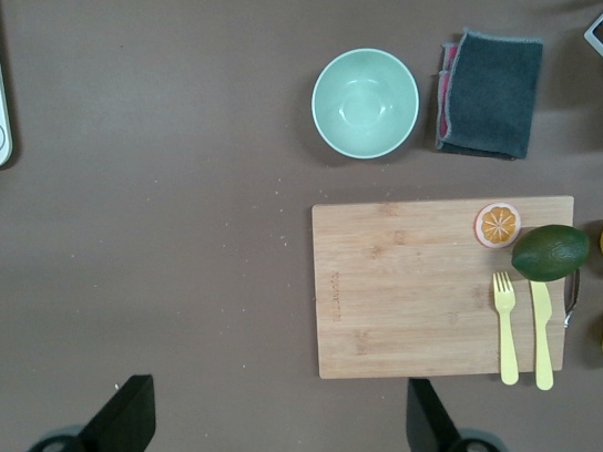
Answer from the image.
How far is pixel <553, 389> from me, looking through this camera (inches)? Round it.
~23 inches

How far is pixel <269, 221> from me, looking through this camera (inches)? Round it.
~22 inches

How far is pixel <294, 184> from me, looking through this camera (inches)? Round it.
~22 inches

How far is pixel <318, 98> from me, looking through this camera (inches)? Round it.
~19 inches

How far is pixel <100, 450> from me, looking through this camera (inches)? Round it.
~4 inches

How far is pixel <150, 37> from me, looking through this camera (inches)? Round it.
~21 inches

